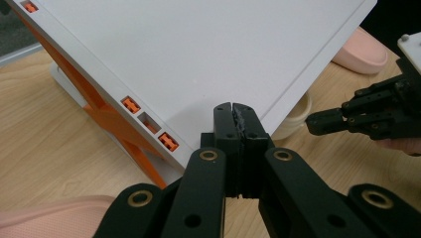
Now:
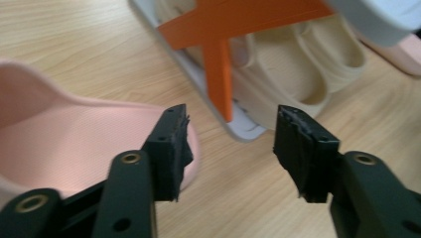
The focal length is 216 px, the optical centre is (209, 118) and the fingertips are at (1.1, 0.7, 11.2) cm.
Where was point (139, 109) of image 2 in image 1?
[72, 209]
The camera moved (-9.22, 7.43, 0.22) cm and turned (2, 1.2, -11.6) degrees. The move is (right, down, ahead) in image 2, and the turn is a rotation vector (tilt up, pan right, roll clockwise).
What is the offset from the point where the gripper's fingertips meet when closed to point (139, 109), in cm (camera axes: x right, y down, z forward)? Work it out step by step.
In image 1: (72, 209)
Lens distortion: small
Without the rotation = (72, 209) rotated by (-2, -1.2, 11.6) degrees = (47, 188)
Parallax in x = 47 - 139 = -92 px
Pixels from centre = 47 - 209 = -162 px
Depth = (focal length * move right - pixels from centre * move ahead) / parallax = (216 * (-9.22) - (-162) * 0.22) / (-92) = (-1991.52 - (-35.64)) / (-92) = -1955.88 / (-92) = 21.3 cm
Right of the camera = (x - centre x) * depth / focal length = (139 - 209) * 21.3 / 216 = -6.9 cm
Down from the camera = (y - centre y) * depth / focal length = (109 - 118) * 21.3 / 216 = -0.9 cm
From the fingertips = (right, down, depth) - fingertips = (-6.9, -0.9, 21.3) - (1.1, 0.7, 11.2) = (-8.0, -1.6, 10.1) cm
If I closed now, would that point be between the fingertips? no
